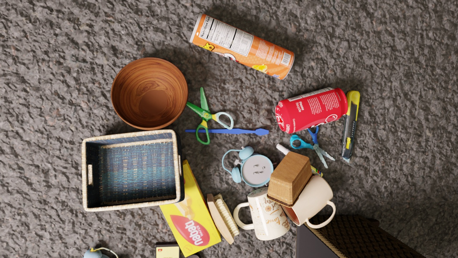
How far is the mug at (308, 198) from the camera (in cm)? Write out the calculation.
Edges: (293, 222), (330, 187)
Actual span across the line of sight ≈ 11.6 cm
Span in the image = √((330 − 293)² + (222 − 187)²) = 51 px
Focal length ≈ 330 px
Depth = focal length × actual span / span in the image = 330 × 11.6 / 51 = 75.1 cm
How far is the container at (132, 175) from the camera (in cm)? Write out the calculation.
Edges: (82, 171), (182, 171)
Actual span across the line of sight ≈ 20.2 cm
Span in the image = 182 − 82 = 100 px
Depth = focal length × actual span / span in the image = 330 × 20.2 / 100 = 66.7 cm
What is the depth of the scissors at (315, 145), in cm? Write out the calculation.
Edges: (307, 129), (327, 168)
Actual span across the line of sight ≈ 10.3 cm
Span in the image = √((327 − 307)² + (168 − 129)²) = 44 px
Depth = focal length × actual span / span in the image = 330 × 10.3 / 44 = 77.3 cm
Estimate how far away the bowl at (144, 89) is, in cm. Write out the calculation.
Edges: (110, 93), (188, 93)
Actual span across the line of sight ≈ 15.6 cm
Span in the image = 188 − 110 = 78 px
Depth = focal length × actual span / span in the image = 330 × 15.6 / 78 = 66.0 cm
